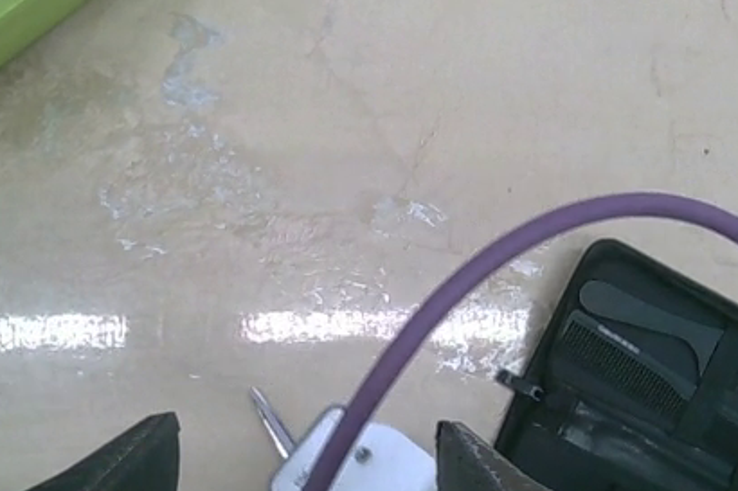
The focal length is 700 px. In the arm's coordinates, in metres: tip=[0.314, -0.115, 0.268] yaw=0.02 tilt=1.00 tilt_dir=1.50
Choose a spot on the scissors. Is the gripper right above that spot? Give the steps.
Scissors: at (269, 418)
Going straight down, the gripper lands at: (255, 429)
Error right in the image ≈ 0.007 m
Error up in the image ≈ 0.006 m
Image right, in the arm's axes = (cos(yaw), sin(yaw)) = (cos(0.02), sin(0.02)) = (1.000, 0.020)
Image up, in the arm's axes = (-sin(yaw), cos(yaw)) = (-0.020, 1.000)
Move = error right × image right + error up × image up = 0.007 × (1.000, 0.020) + 0.006 × (-0.020, 1.000) = (0.007, 0.006) m
Target = tip + move = (0.314, -0.115) + (0.007, 0.006) = (0.321, -0.109) m
Distance to move = √(0.007² + 0.006²) = 0.009 m
Lined up (within 0.02 m)? 0.009 < 0.02, so yes
